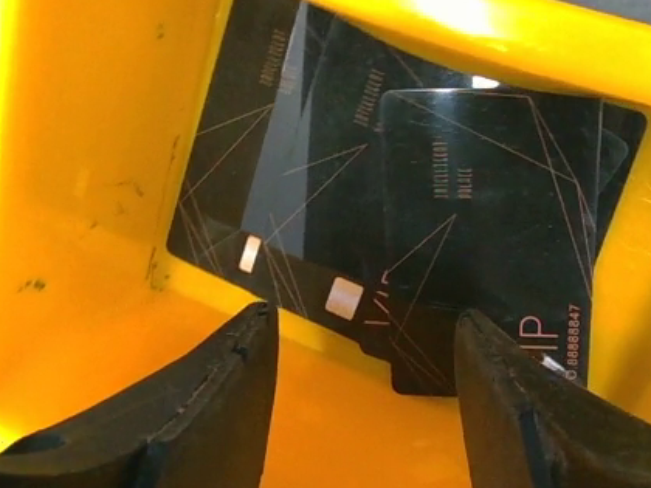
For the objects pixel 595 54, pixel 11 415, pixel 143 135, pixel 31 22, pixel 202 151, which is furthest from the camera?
pixel 202 151

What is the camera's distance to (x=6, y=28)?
0.115 m

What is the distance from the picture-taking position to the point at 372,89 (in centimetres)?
17.2

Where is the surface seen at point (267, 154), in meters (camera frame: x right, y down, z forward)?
(-0.015, -0.025, 0.185)

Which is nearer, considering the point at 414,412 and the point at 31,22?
the point at 31,22

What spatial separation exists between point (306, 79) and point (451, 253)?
0.196ft

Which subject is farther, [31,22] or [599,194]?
[599,194]

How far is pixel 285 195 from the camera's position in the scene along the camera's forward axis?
0.614 feet

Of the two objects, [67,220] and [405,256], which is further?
[405,256]

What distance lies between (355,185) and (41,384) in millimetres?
90

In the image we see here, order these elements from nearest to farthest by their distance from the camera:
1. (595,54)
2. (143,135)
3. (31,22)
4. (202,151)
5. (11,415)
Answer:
(595,54)
(31,22)
(11,415)
(143,135)
(202,151)

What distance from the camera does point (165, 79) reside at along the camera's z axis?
0.553 feet

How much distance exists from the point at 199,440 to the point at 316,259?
0.107 metres

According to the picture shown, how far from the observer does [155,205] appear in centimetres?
19.0

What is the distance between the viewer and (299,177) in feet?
0.605

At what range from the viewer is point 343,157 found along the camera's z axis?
0.179 m

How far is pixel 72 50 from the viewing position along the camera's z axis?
0.435 feet

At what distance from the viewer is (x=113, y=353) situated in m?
0.173

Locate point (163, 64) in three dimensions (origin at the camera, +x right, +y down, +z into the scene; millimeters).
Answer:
(-39, -43, 164)

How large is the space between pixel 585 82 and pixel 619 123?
0.075 m

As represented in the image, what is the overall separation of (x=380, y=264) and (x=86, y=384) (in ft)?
0.261

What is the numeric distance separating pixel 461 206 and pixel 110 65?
0.090 m

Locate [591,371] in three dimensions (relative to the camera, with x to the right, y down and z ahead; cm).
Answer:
(7.2, 3.5, 17.7)
